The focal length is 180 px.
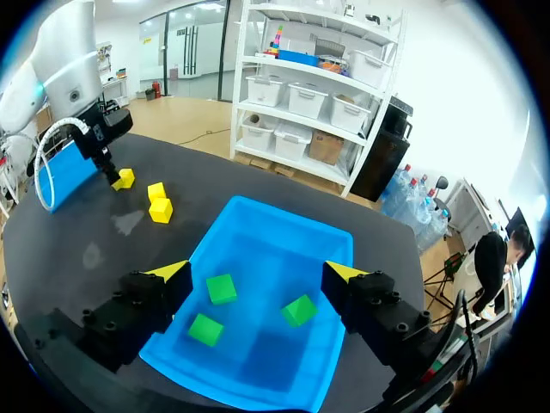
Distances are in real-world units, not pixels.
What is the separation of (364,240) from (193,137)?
202.3 centimetres

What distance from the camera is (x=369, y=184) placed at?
4.620 ft

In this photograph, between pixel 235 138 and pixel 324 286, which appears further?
pixel 235 138

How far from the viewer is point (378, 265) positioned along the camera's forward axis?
0.889 ft

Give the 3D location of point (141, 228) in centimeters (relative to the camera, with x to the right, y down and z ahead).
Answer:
(-21.1, 4.8, 25.9)

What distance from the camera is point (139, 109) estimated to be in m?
2.48

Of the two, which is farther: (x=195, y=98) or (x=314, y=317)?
(x=195, y=98)

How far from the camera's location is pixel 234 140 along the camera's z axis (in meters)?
1.55

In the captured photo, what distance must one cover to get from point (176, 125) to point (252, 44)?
149.1 centimetres

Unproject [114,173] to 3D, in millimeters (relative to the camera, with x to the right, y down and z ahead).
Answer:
(-320, -59, 290)

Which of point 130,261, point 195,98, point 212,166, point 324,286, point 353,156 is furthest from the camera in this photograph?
point 195,98

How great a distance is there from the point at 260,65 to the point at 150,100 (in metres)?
2.85

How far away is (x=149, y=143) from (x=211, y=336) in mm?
526

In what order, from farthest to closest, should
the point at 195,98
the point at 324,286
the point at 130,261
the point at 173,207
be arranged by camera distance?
1. the point at 195,98
2. the point at 173,207
3. the point at 130,261
4. the point at 324,286

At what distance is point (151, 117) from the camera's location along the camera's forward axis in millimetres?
2231

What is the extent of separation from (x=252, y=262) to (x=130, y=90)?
4374 millimetres

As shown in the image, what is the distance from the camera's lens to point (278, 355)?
15.9 cm

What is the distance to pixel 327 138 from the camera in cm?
136.5

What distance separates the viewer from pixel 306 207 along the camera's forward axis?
347 mm

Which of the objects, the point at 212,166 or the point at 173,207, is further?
the point at 212,166

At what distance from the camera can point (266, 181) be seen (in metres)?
0.39

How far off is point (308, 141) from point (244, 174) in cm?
110.0

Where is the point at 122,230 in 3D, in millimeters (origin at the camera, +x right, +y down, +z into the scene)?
(-250, 52, 248)
